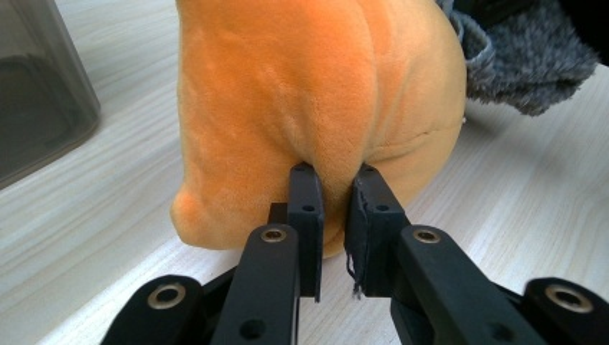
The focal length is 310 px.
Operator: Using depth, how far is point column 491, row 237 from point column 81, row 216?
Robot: around 22.1 cm
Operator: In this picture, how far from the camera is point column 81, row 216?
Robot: around 16.2 cm
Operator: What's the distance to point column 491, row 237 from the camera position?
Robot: around 17.2 cm
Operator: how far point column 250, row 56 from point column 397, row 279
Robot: around 6.8 cm
